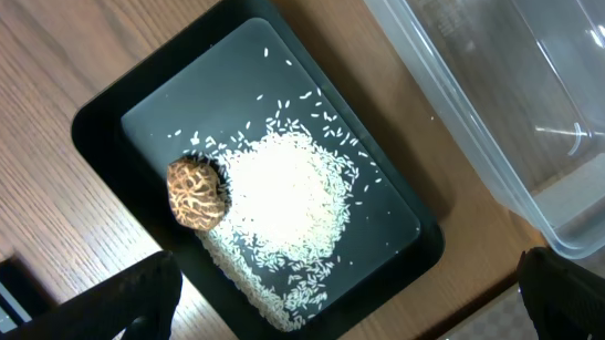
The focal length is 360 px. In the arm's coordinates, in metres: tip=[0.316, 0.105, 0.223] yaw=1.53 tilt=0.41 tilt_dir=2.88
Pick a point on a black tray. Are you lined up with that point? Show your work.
Black tray: pixel (105, 131)
Going straight down, the gripper lands at: (325, 164)
Offset right in the picture ~ -0.190 m
Offset up in the picture ~ 0.028 m
Picture right, in the arm's axes = (cos(yaw), sin(yaw)) = (cos(1.53), sin(1.53)) = (0.041, 0.999)
Picture up, in the arm's axes = (-sin(yaw), cos(yaw)) = (-0.999, 0.041)
Move = offset right * picture right + offset up * picture up = -0.190 * (0.041, 0.999) + 0.028 * (-0.999, 0.041) = (-0.036, -0.189) m
New position = tip + move = (0.316, 0.105) + (-0.036, -0.189) = (0.280, -0.084) m
Length of the move = sqrt((-0.036)**2 + (-0.189)**2) = 0.192 m
Lined up (within 0.02 m)? 0.192 >= 0.02, so no
